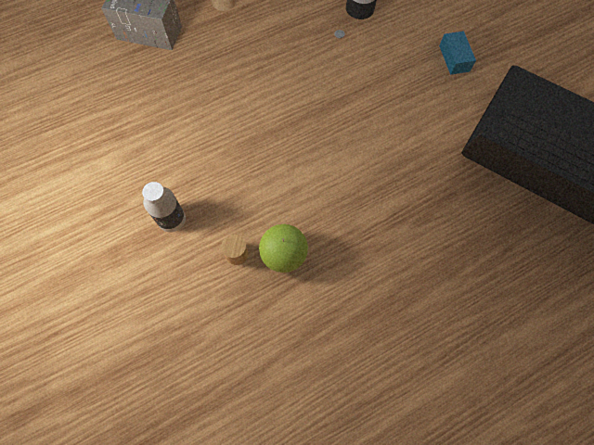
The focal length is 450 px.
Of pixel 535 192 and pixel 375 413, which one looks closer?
pixel 375 413

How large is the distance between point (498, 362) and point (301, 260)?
338mm

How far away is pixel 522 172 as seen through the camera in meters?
0.68

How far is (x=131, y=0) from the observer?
831 millimetres

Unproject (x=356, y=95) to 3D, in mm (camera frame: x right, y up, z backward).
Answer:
(114, 243, -857)

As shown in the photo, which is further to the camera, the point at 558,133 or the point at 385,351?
the point at 558,133

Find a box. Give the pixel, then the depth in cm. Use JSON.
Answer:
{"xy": [144, 21], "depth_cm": 83.1}

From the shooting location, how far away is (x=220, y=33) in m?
0.91

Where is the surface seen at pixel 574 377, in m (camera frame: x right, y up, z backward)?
(0.418, -0.234, -0.678)

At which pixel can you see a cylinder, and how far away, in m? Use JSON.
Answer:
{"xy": [235, 249], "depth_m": 0.699}

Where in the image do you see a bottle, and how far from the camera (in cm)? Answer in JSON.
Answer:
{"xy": [163, 207], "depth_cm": 67.5}

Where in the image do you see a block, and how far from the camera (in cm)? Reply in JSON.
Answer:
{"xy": [457, 53], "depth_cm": 85.7}

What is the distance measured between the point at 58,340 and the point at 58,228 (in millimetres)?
186

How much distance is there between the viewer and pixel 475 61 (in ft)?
2.80

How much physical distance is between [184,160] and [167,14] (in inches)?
11.05

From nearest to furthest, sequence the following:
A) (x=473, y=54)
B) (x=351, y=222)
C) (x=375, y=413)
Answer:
(x=375, y=413) → (x=351, y=222) → (x=473, y=54)

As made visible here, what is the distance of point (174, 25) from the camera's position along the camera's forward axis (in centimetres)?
87.6

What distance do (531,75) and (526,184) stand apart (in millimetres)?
251

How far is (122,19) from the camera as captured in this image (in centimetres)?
84.0

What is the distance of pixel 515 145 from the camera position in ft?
2.65

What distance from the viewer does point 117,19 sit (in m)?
0.84
